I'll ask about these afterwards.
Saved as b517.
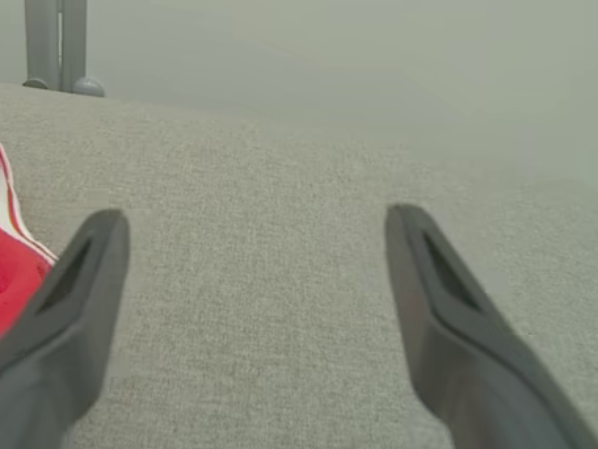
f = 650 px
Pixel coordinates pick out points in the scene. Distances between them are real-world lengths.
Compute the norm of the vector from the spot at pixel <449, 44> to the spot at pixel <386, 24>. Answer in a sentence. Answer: The segment joining the spot at pixel <449, 44> and the spot at pixel <386, 24> has a length of 8.1 centimetres.
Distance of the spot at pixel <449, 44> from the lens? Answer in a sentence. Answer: The picture puts the spot at pixel <449, 44> at a depth of 78.8 centimetres.
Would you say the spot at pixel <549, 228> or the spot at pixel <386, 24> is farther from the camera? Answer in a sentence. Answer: From the camera's viewpoint, the farther of the spot at pixel <549, 228> and the spot at pixel <386, 24> is the spot at pixel <386, 24>.
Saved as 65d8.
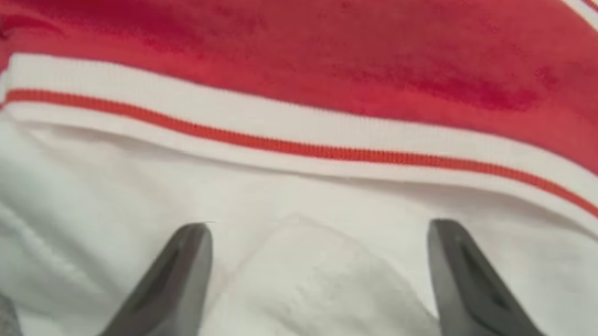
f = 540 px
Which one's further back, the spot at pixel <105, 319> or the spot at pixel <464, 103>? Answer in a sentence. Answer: In terms of distance to the camera, between the spot at pixel <105, 319> and the spot at pixel <464, 103> the larger belongs to the spot at pixel <464, 103>.
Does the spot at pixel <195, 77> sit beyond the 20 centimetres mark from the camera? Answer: nope
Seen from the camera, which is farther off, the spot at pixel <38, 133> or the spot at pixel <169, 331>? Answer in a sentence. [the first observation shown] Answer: Of the two, the spot at pixel <38, 133> and the spot at pixel <169, 331>, the farther is the spot at pixel <38, 133>.
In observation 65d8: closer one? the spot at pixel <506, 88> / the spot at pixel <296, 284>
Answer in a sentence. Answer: In the depth comparison of the spot at pixel <506, 88> and the spot at pixel <296, 284>, the closer one is the spot at pixel <296, 284>.
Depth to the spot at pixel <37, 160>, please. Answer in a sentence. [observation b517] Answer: Relative to the camera, the spot at pixel <37, 160> sits at a depth of 36.6 centimetres.
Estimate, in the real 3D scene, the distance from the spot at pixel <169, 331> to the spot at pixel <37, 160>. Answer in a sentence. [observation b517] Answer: The spot at pixel <169, 331> and the spot at pixel <37, 160> sit about 15.4 centimetres from each other.
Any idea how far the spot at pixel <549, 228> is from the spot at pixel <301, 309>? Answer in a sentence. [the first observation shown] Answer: The distance from the spot at pixel <549, 228> to the spot at pixel <301, 309> is 20.9 centimetres.
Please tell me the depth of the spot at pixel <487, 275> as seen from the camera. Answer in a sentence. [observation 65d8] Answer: Looking through the camera, the spot at pixel <487, 275> is about 8.8 centimetres away.
